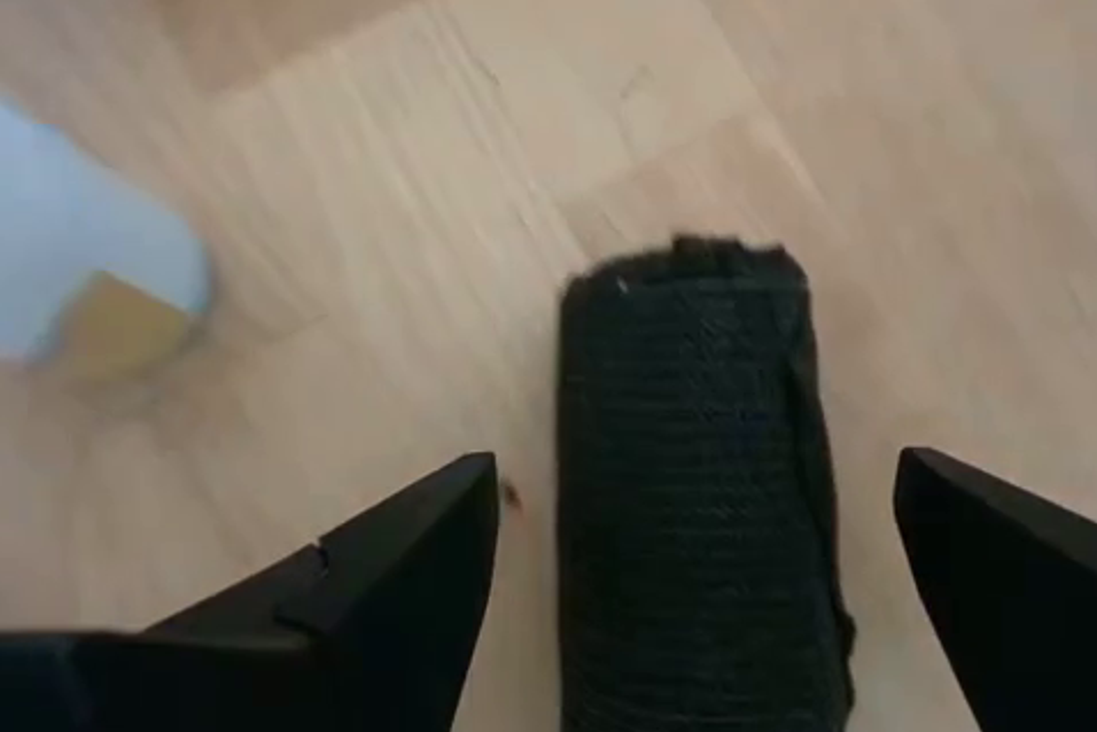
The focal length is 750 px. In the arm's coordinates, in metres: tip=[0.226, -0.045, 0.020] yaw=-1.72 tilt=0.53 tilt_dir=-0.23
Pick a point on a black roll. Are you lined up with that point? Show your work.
Black roll: at (694, 508)
Where the gripper would land: (694, 485)
Gap right in the picture ~ 0.000 m
Gap up in the picture ~ -0.003 m
Picture right, in the arm's axes = (cos(yaw), sin(yaw)) = (cos(-1.72), sin(-1.72)) = (-0.149, -0.989)
Picture up, in the arm's axes = (-sin(yaw), cos(yaw)) = (0.989, -0.149)
Move = gap right * picture right + gap up * picture up = 0.000 * (-0.149, -0.989) + (-0.003) * (0.989, -0.149) = (-0.003, 0.000) m
Target = tip + move = (0.226, -0.045) + (-0.003, 0.000) = (0.223, -0.045) m
Length of the move = sqrt((-0.003)**2 + 0.000**2) = 0.003 m
Lined up (within 0.02 m)? 0.003 < 0.02, so yes
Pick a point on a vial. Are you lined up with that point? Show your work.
Vial: at (12, 235)
Where the gripper would land: (694, 485)
Gap right in the picture ~ -0.083 m
Gap up in the picture ~ 0.030 m
Picture right, in the arm's axes = (cos(yaw), sin(yaw)) = (cos(-1.72), sin(-1.72)) = (-0.149, -0.989)
Picture up, in the arm's axes = (-sin(yaw), cos(yaw)) = (0.989, -0.149)
Move = gap right * picture right + gap up * picture up = -0.083 * (-0.149, -0.989) + 0.030 * (0.989, -0.149) = (0.042, 0.078) m
Target = tip + move = (0.226, -0.045) + (0.042, 0.078) = (0.268, 0.033) m
Length of the move = sqrt(0.042**2 + 0.078**2) = 0.089 m
Lined up (within 0.02 m)? 0.089 >= 0.02, so no
